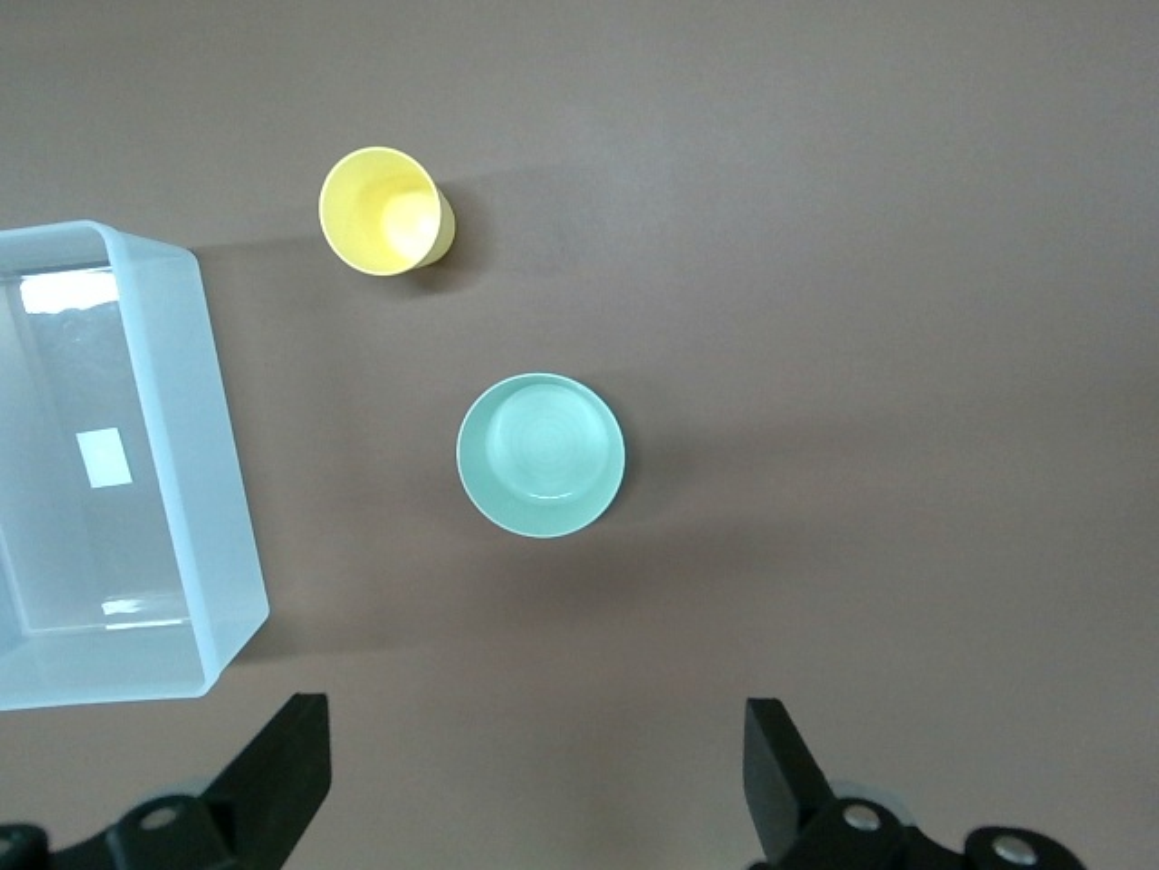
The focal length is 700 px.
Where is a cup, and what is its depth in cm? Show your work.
Location: (388, 222)
Endpoints: (352, 152), (411, 269)
Span in the image = √((411 − 352)² + (269 − 152)²) = 131 px
Actual span ≈ 9.4 cm
Depth = focal length × actual span / span in the image = 700 × 9.4 / 131 = 50.2 cm
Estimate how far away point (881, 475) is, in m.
0.54
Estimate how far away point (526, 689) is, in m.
0.60
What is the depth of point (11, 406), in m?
0.56
